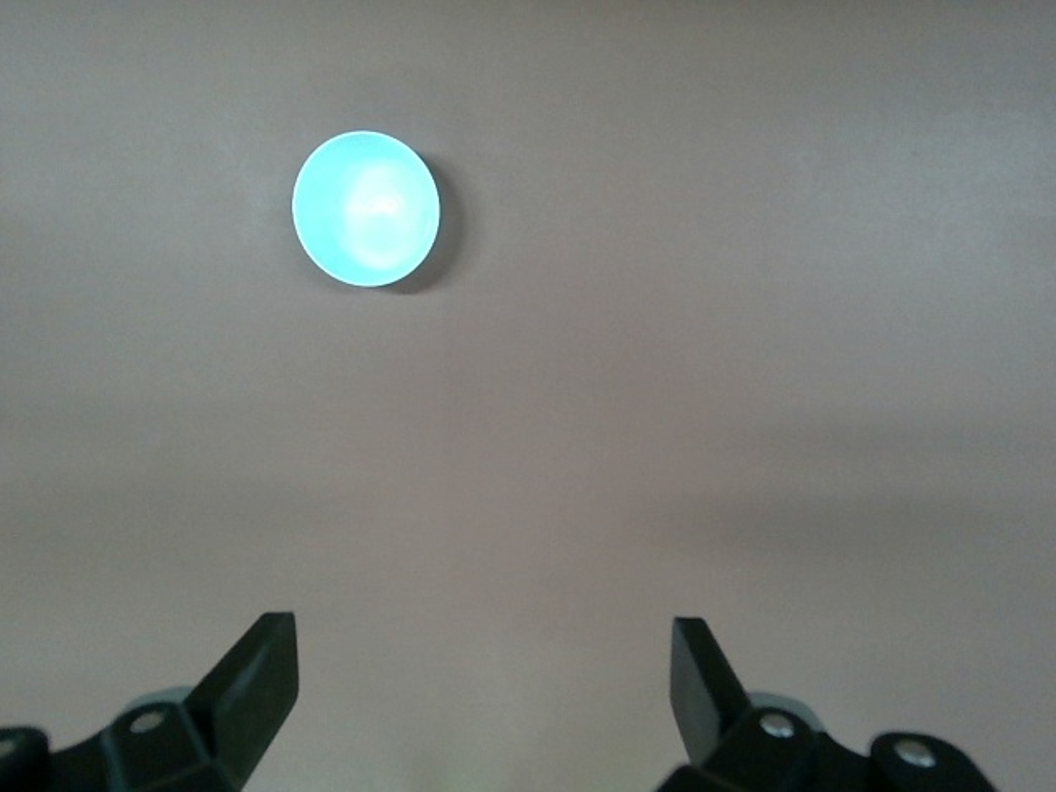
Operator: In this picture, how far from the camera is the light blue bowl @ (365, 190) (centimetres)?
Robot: 54.3 cm.
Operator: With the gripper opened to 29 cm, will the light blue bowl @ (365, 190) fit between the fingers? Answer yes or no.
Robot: Yes.
